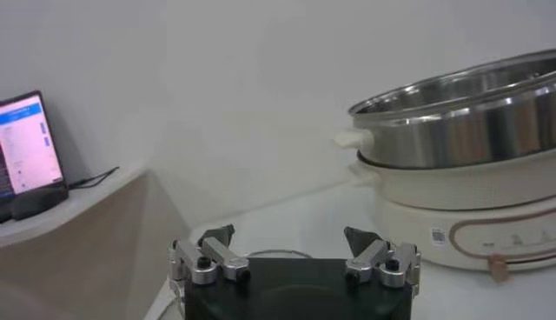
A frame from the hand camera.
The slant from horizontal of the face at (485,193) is 86°.
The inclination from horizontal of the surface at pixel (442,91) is 74°.
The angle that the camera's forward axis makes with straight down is 75°.
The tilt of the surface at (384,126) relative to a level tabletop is 85°.
